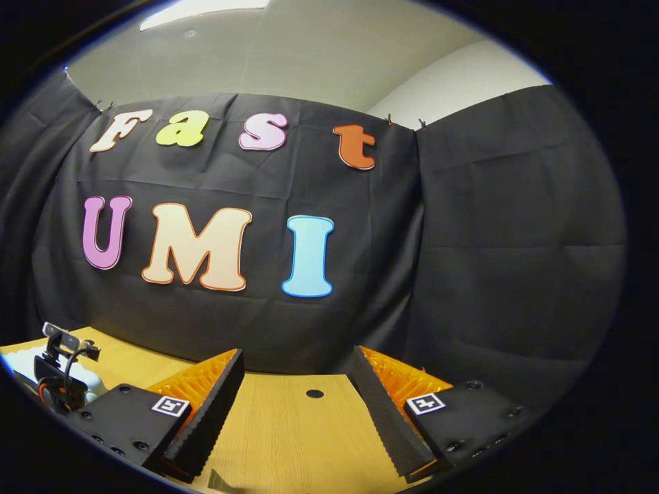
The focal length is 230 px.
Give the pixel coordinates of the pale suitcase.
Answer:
(90,381)

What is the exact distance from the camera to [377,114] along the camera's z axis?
1.688m

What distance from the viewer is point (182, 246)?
0.599m

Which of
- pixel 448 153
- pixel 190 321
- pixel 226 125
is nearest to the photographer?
pixel 190 321

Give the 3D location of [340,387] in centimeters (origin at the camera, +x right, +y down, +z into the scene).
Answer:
(5.9, 55.5, 62.5)

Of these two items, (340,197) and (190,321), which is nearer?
(190,321)

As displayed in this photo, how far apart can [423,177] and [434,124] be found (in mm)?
363

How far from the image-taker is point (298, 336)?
2.289ft

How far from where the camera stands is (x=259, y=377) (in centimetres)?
61.5

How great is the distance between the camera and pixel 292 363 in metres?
0.682

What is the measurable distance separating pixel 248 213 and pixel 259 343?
511 mm

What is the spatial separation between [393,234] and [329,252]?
0.287 meters

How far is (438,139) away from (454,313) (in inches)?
34.88

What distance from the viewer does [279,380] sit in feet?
2.029

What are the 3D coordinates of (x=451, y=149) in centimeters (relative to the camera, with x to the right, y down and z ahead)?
(56.7, -49.3, 79.5)

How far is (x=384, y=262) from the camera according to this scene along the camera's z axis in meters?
0.841

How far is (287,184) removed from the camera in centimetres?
75.5

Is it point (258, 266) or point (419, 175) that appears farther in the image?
point (419, 175)
